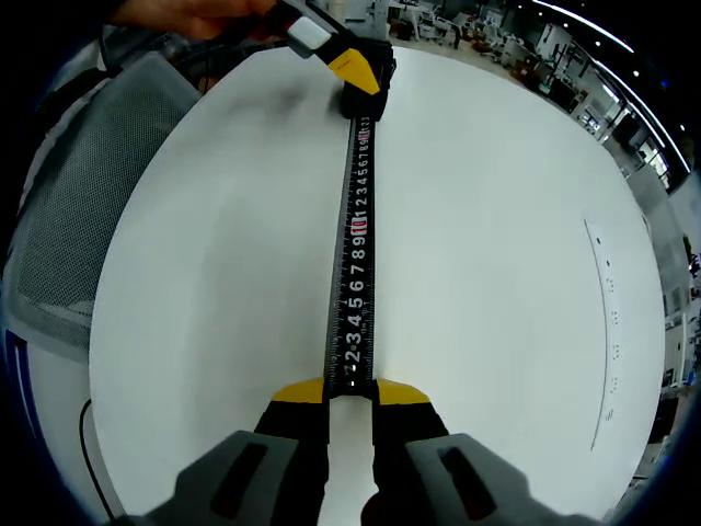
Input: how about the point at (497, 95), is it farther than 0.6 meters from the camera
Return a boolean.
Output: False
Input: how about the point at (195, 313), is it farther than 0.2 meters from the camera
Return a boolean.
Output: False
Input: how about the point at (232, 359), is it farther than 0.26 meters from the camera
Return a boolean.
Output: False
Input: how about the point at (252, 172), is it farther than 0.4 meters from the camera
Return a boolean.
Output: False
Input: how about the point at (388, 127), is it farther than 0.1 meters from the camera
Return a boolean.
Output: True
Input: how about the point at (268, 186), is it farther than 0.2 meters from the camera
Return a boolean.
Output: False
